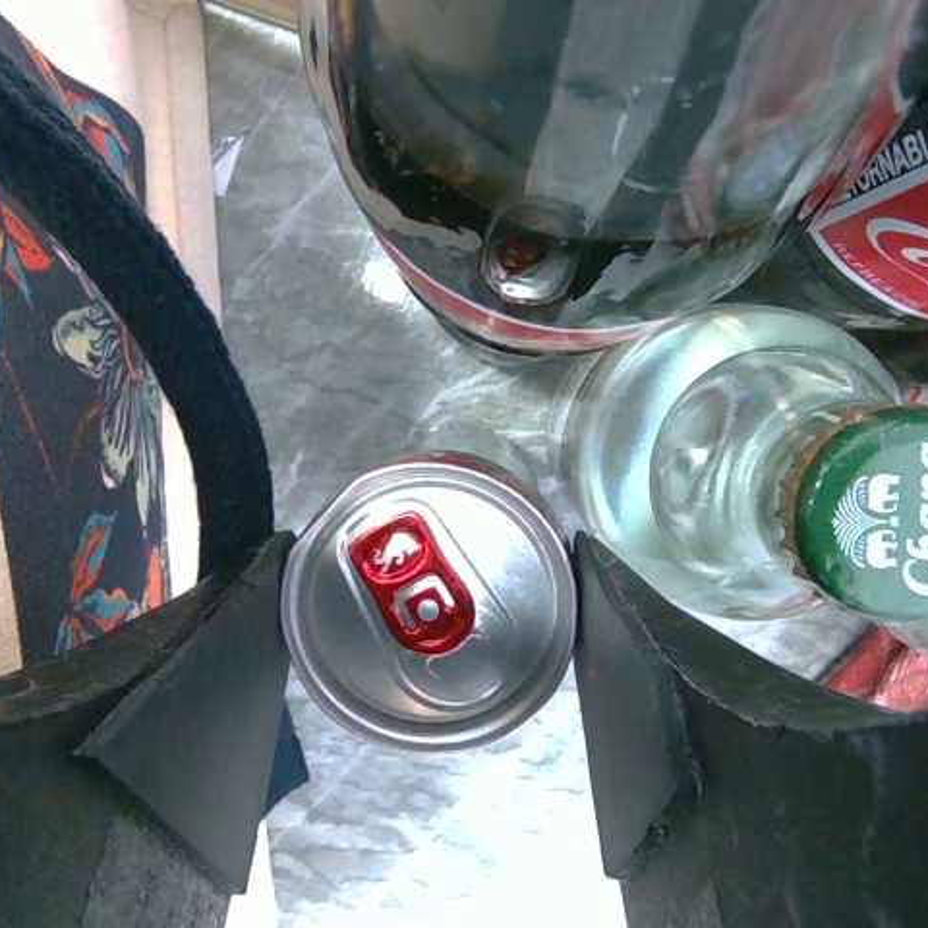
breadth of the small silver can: 50 millimetres.
